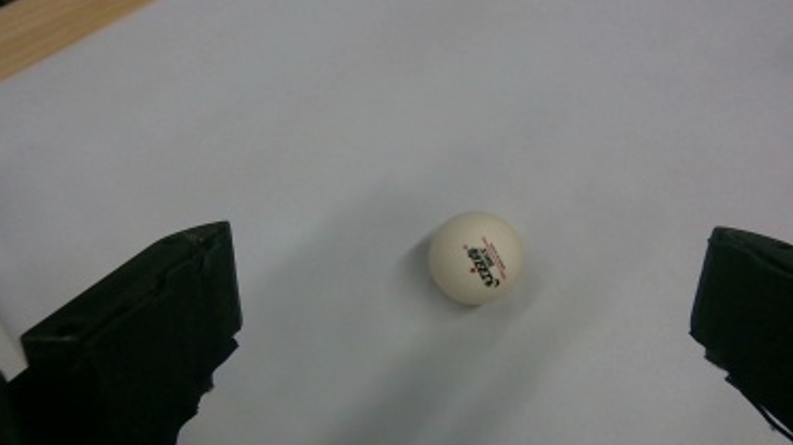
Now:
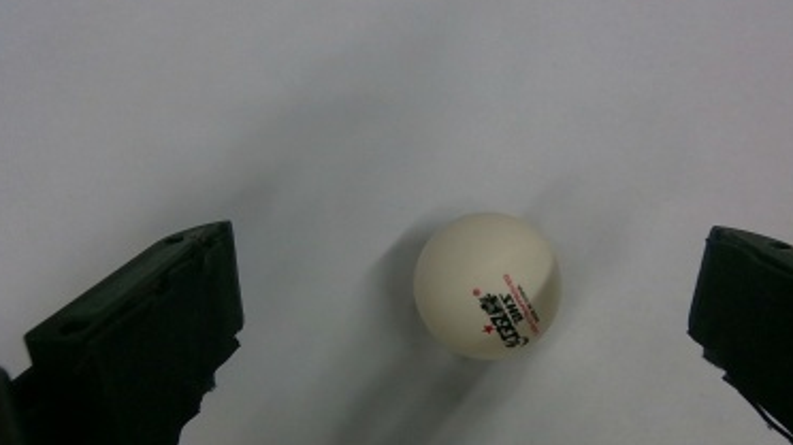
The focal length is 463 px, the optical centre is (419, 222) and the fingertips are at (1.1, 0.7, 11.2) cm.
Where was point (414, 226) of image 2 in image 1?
[431, 231]
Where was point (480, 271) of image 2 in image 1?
[467, 236]
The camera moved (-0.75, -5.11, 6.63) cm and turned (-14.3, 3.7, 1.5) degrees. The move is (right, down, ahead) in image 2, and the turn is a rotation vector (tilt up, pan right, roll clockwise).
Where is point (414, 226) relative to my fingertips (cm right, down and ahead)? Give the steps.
Match in image 1: (431, 231)
Lens distortion: small
With the camera's turn undone = (431, 231) rotated by (14.3, -3.7, -1.5) degrees = (400, 114)
Disparity in y = 114 - 226 = -112 px
Pixels from centre = 114 - 222 = -108 px
Depth = (focal length × move down - pixels from centre × move ahead) / disparity = (463 × (-5.11) - (-108) × 6.63) / (-112) = (-2365.93 - (-716.04)) / (-112) = -1649.89 / (-112) = 14.7 cm
Right of the camera = (x - centre x) × depth / focal length = (414 - 419) × 14.7 / 463 = -0.2 cm
Down from the camera = (y - centre y) × depth / focal length = (226 - 222) × 14.7 / 463 = 0.1 cm
Offset = (right, down, depth) - fingertips = (-0.2, 0.1, 14.7) - (1.1, 0.7, 11.2) = (-1.3, -0.6, 3.5) cm
If I closed now, would that point be between the fingertips? no
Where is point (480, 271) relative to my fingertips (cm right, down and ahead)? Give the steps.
Match in image 1: (467, 236)
Lens distortion: small
With the camera's turn undone = (467, 236) rotated by (14.3, -3.7, -1.5) degrees = (436, 118)
Disparity in y = 118 - 271 = -153 px
Pixels from centre = 118 - 222 = -104 px
Depth = (focal length × move down - pixels from centre × move ahead) / disparity = (463 × (-5.11) - (-104) × 6.63) / (-153) = (-2365.93 - (-689.52)) / (-153) = -1676.41 / (-153) = 11.0 cm
Right of the camera = (x - centre x) × depth / focal length = (480 - 419) × 11.0 / 463 = 1.4 cm
Down from the camera = (y - centre y) × depth / focal length = (271 - 222) × 11.0 / 463 = 1.2 cm
Offset = (right, down, depth) - fingertips = (1.4, 1.2, 11.0) - (1.1, 0.7, 11.2) = (0.3, 0.5, -0.2) cm
If I closed now, would that point be between the fingertips? yes
